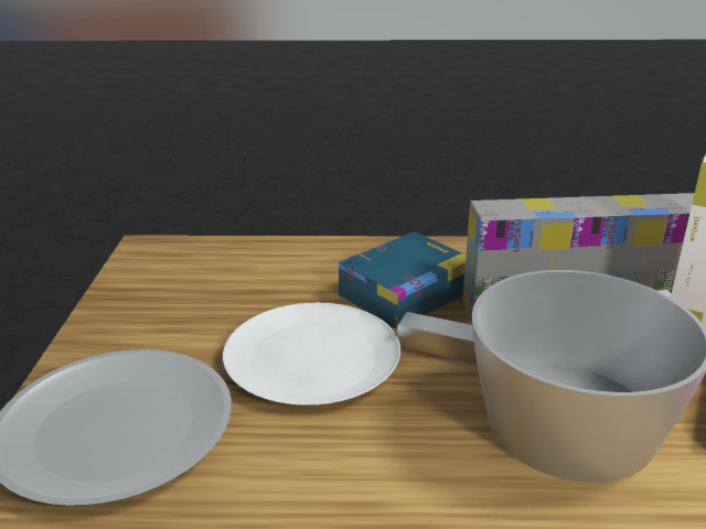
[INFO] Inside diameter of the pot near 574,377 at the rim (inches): 5
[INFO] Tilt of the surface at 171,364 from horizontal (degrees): 24
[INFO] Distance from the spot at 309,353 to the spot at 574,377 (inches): 8
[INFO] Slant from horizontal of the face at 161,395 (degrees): 0
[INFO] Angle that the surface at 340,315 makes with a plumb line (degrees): 69
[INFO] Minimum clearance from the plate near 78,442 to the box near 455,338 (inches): 5
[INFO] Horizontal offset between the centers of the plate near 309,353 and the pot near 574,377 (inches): 8
